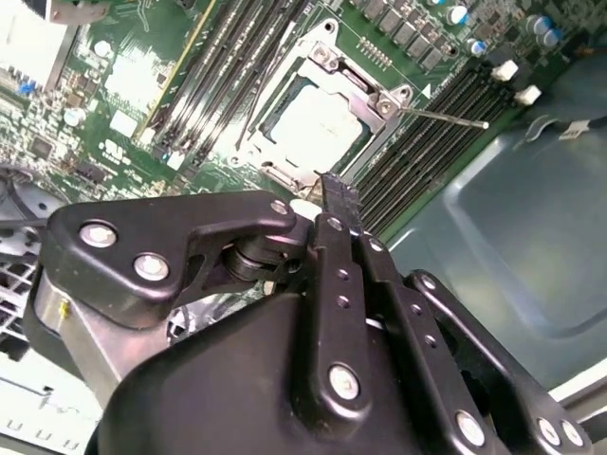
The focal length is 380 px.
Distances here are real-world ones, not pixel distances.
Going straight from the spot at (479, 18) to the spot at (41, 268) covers 0.22 m.
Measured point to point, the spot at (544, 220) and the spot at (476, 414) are 0.13 m apart.
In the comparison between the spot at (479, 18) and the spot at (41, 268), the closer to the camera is the spot at (41, 268).
